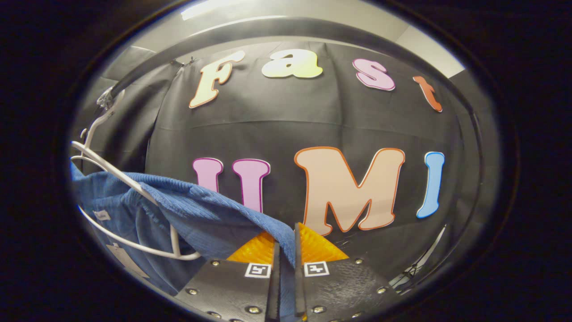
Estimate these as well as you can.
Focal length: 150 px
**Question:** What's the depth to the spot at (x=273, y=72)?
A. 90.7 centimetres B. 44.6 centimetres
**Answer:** B

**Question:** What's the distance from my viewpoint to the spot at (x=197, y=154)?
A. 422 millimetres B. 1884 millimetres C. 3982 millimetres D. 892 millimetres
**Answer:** A

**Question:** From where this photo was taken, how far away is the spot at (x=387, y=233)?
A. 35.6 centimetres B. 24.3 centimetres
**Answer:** A

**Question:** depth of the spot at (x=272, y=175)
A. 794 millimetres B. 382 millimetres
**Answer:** B

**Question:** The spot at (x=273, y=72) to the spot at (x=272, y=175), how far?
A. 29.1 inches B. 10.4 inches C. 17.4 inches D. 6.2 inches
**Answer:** C

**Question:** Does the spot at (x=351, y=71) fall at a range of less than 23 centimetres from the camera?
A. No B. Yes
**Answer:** A

